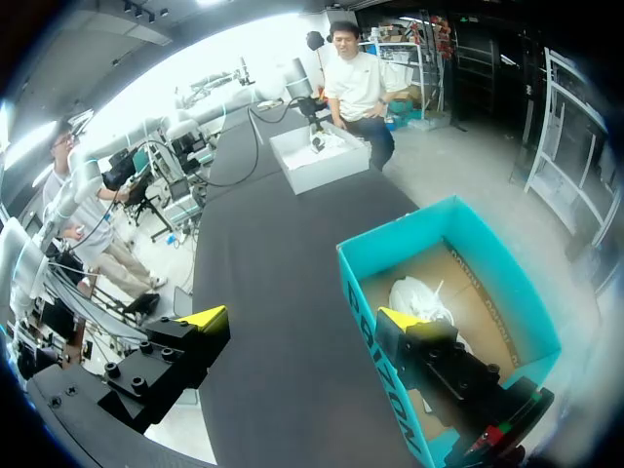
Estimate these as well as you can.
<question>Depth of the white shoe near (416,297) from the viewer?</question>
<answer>Approximately 30.2 cm.</answer>
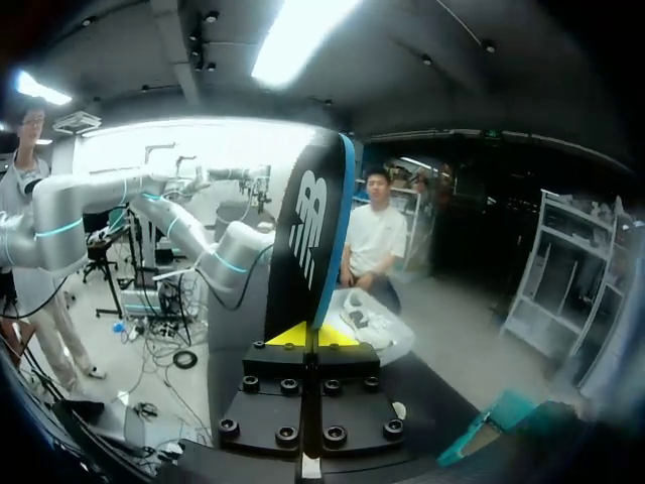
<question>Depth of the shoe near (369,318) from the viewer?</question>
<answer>Approximately 75.2 cm.</answer>
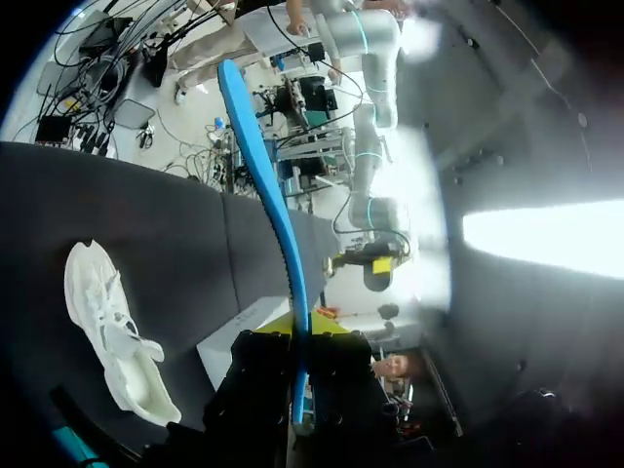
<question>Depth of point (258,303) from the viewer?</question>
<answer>Approximately 66.7 cm.</answer>
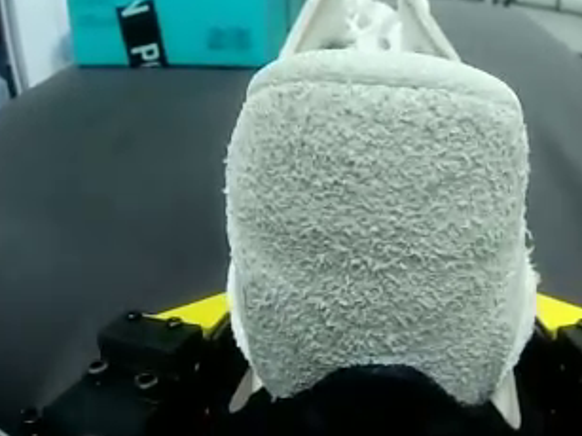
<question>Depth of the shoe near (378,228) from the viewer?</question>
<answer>Approximately 5.9 cm.</answer>
